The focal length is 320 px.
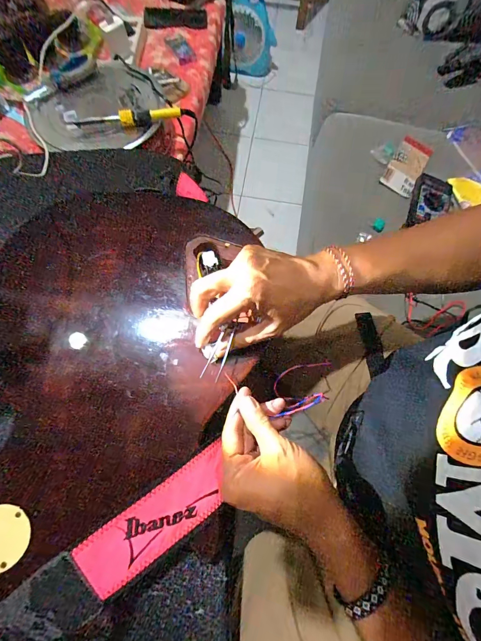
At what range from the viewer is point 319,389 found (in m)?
0.493

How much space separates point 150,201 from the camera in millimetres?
392

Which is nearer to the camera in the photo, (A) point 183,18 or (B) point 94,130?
(B) point 94,130

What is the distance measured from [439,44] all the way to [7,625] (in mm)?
1432

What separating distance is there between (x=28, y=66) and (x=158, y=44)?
313 millimetres

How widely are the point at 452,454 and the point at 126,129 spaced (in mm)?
701

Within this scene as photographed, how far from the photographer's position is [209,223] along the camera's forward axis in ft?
1.273

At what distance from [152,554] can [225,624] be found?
0.114 metres

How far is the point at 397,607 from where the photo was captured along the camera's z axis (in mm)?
229

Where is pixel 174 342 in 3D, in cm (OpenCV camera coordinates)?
(-7.1, 2.4, 34.1)

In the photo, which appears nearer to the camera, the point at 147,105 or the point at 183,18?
the point at 147,105

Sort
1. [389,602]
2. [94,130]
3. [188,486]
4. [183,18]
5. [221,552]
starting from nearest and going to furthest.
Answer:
[389,602] → [188,486] → [221,552] → [94,130] → [183,18]

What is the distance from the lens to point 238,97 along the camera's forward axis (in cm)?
141.4

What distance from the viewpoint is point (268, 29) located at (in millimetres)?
1394

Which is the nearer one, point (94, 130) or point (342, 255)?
point (342, 255)

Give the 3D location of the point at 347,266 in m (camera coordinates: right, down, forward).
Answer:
(0.105, -0.053, 0.311)

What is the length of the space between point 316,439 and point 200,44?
3.230 ft

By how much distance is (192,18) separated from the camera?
0.884 meters

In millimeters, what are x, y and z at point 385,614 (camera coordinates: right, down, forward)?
(104, 210, 227)

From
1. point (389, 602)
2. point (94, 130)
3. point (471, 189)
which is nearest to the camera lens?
point (389, 602)

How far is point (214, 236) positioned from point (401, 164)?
0.545 meters

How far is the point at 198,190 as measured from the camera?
0.455 m

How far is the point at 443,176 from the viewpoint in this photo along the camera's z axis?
703 mm
